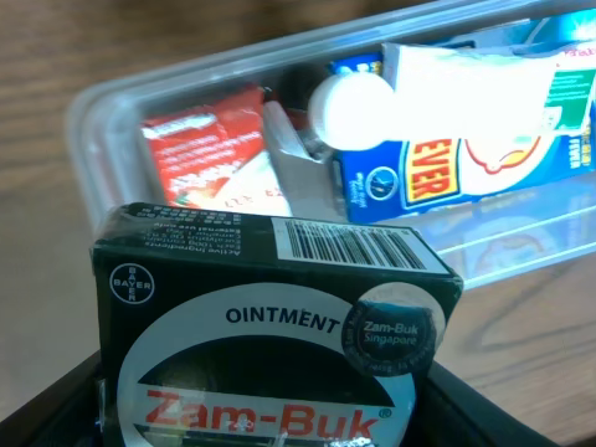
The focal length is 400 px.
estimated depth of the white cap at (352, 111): 151 millimeters
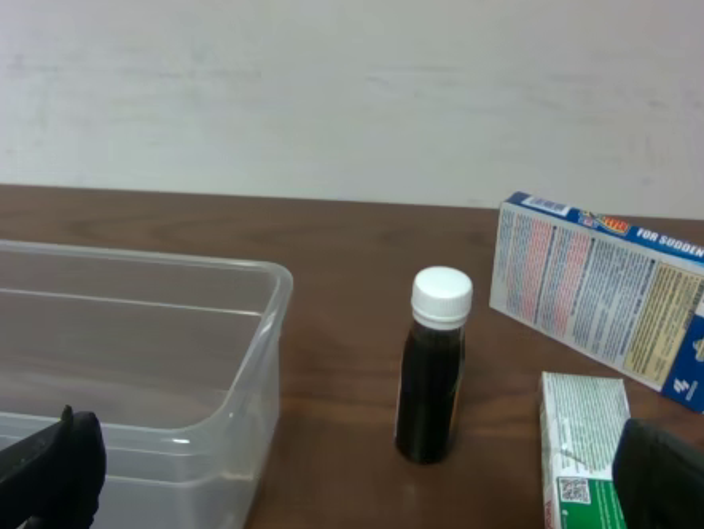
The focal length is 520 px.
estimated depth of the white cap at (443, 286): 251 millimeters
